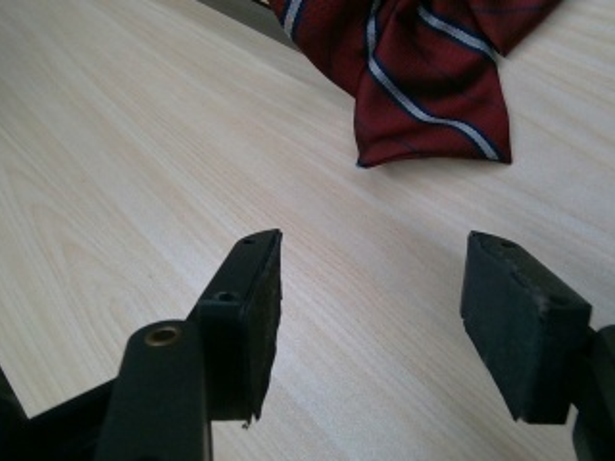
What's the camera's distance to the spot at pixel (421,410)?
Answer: approximately 15 cm
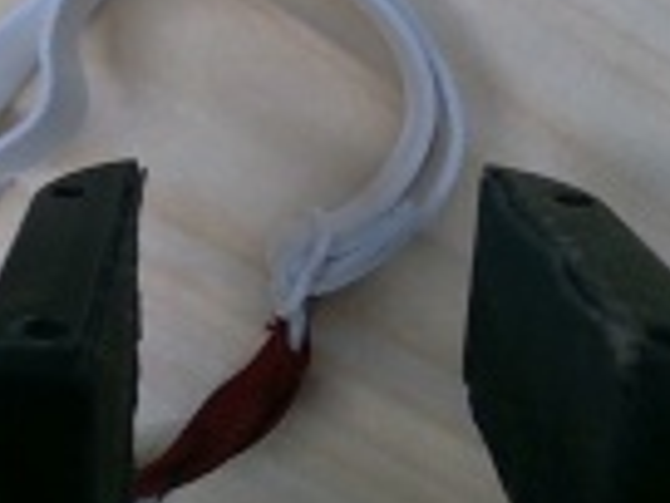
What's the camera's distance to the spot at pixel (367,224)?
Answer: approximately 13 cm
